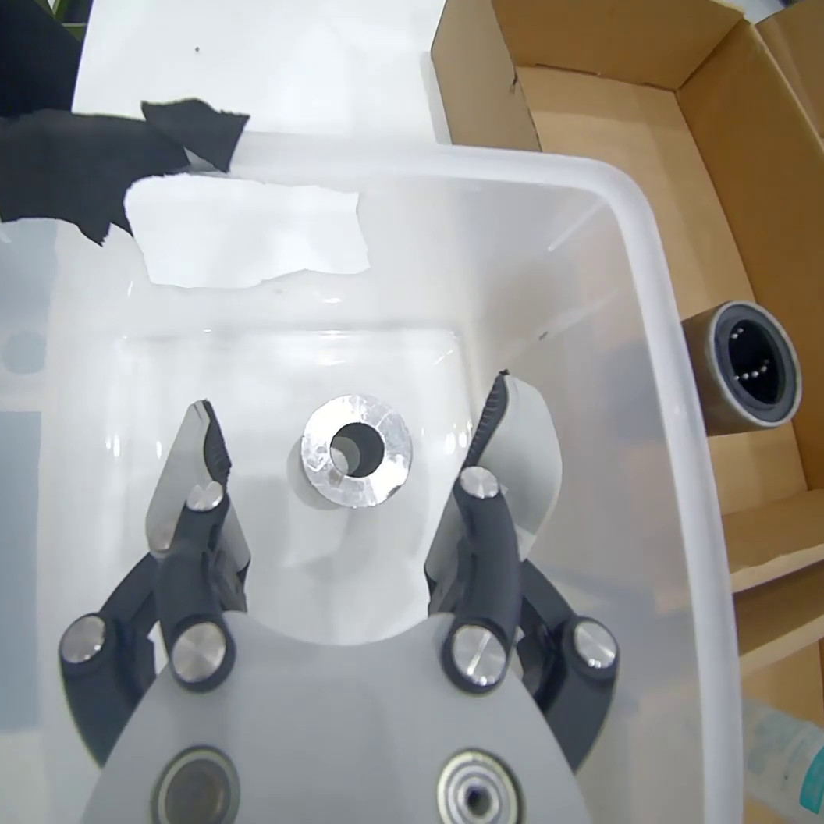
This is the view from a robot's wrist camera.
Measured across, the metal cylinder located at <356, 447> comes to 4 centimetres.
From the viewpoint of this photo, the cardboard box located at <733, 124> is 23 centimetres away.
